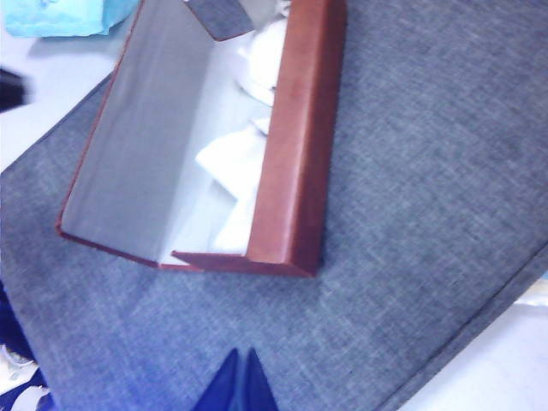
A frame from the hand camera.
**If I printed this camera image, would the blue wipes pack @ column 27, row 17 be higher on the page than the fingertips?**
Yes

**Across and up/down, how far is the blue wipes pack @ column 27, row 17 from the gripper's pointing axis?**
21.2cm left, 4.4cm up

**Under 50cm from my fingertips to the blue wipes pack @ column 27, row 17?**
Yes

